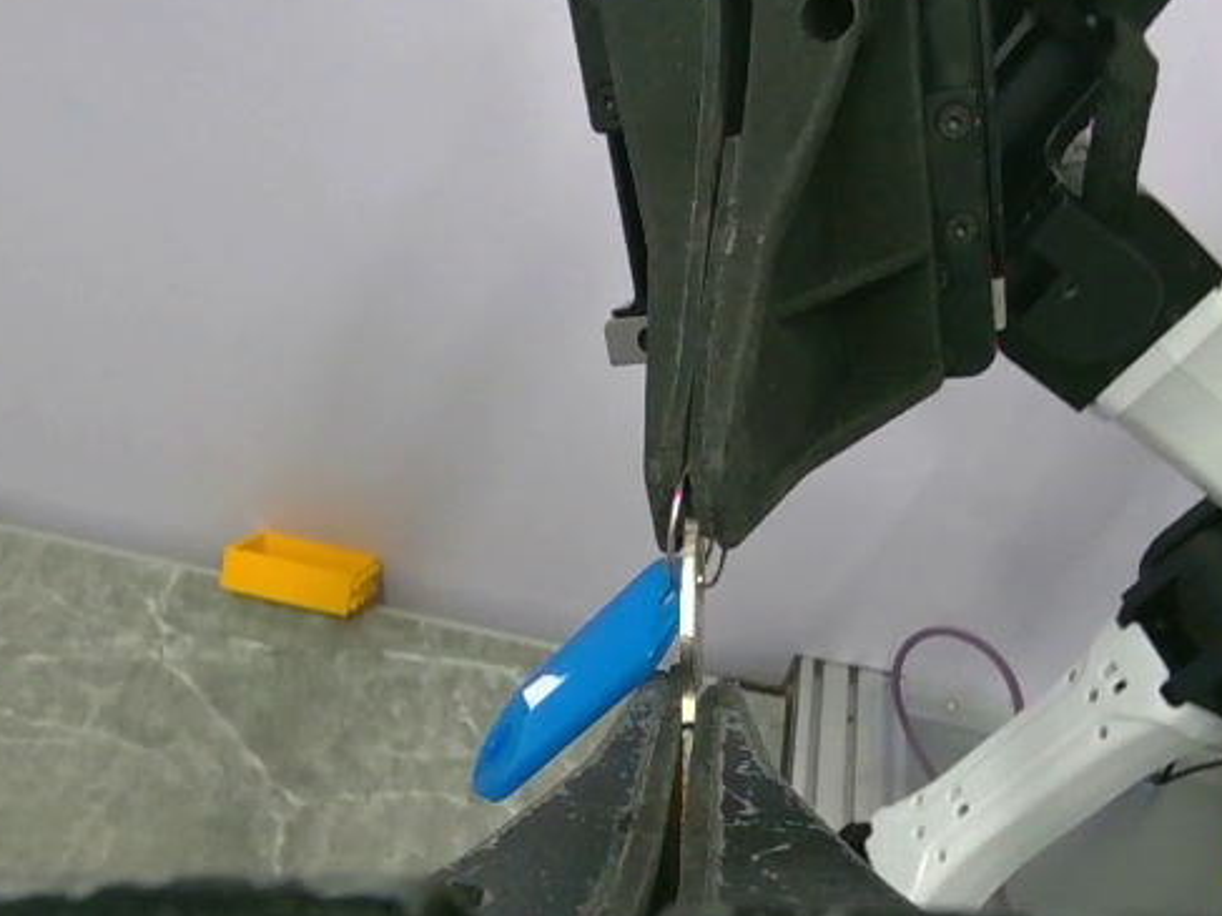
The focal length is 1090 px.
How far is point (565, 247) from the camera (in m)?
0.685
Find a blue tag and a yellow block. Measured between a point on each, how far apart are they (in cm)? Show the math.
Blue tag: at (608, 658), depth ≈ 13.7 cm
Yellow block: at (289, 570), depth ≈ 81.2 cm
Gap in the image plane ≈ 32.4 cm
Depth gap = 81.2 − 13.7 = 67.5 cm
Distance = √(gap in the image plane² + depth gap²) = √(32.4² + 67.5²) = 74.9 cm
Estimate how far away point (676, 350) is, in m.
0.143
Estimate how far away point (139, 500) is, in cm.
85.0
